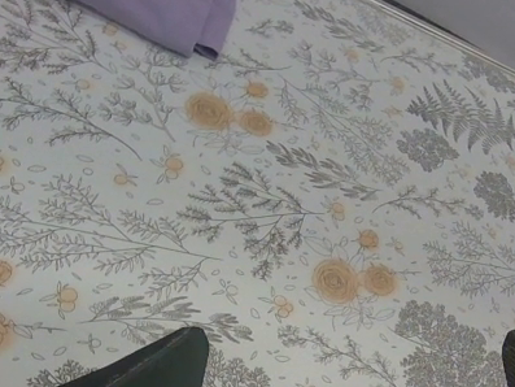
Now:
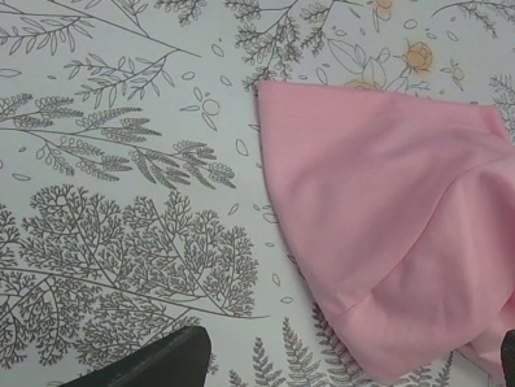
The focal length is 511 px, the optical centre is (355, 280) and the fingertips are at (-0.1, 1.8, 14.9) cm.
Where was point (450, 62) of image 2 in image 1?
[391, 239]
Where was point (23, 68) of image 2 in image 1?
[113, 281]
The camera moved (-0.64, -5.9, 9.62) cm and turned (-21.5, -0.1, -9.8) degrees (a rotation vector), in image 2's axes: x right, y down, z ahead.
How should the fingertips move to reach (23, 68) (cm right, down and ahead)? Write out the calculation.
Same point in image 1: (113, 281)
Lens distortion: small
With the camera's turn undone = (113, 281) rotated by (21.5, 0.1, 9.8) degrees = (113, 34)
Parallax in x = 113 - 23 = 90 px
Pixels from centre = 113 - 355 = -242 px
Depth = (focal length · move right - pixels from centre · move ahead) / parallax = (511 · (-0.64) - (-242) · 9.62) / 90 = (-327.04 - (-2328.04)) / 90 = 2001 / 90 = 22.2 cm
Right of the camera ≈ -14.7 cm
Down from the camera ≈ -9.4 cm
From the fingertips = (right, down, depth) - fingertips = (-14.7, -9.4, 22.2) - (-0.1, 1.8, 14.9) = (-14.6, -11.2, 7.3) cm
Between the fingers? no
